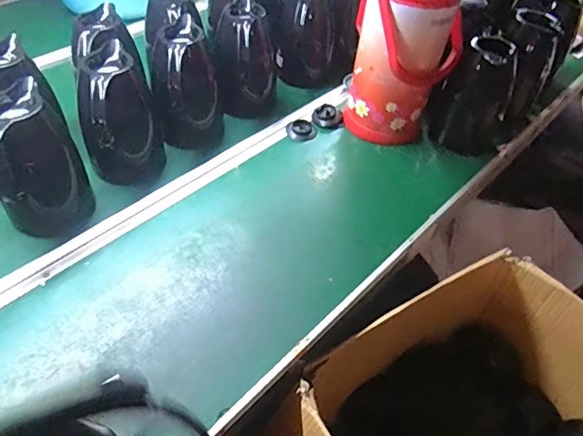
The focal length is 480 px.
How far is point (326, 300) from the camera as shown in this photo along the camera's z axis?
2.215 feet

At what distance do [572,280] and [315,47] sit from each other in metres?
0.798

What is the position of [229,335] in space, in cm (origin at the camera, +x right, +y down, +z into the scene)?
(-8.3, 15.7, 63.9)

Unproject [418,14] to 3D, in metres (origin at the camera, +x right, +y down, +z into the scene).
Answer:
(0.200, -0.322, 0.756)

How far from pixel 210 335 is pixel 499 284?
0.504m

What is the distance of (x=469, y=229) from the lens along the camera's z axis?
4.204 ft

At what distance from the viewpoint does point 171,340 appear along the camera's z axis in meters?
0.629

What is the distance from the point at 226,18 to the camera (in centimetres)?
86.3

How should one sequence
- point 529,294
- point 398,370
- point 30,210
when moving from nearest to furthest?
point 30,210, point 529,294, point 398,370

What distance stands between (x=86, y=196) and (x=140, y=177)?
0.098 metres

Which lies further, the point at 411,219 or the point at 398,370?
the point at 398,370

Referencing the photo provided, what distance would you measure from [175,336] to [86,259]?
0.615ft

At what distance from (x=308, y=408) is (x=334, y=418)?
0.273 m

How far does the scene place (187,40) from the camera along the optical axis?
2.513 ft

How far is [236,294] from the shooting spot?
0.682m

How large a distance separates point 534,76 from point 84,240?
0.870 m

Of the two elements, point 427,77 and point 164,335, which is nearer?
point 164,335

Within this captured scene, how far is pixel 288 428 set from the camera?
0.649 meters

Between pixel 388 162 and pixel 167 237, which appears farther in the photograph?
pixel 388 162

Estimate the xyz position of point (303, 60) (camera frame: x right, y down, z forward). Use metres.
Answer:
(0.027, -0.341, 1.037)

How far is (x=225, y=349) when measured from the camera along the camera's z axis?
24.55 inches

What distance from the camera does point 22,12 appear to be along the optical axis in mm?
1011

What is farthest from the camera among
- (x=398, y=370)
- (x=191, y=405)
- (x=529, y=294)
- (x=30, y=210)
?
(x=398, y=370)
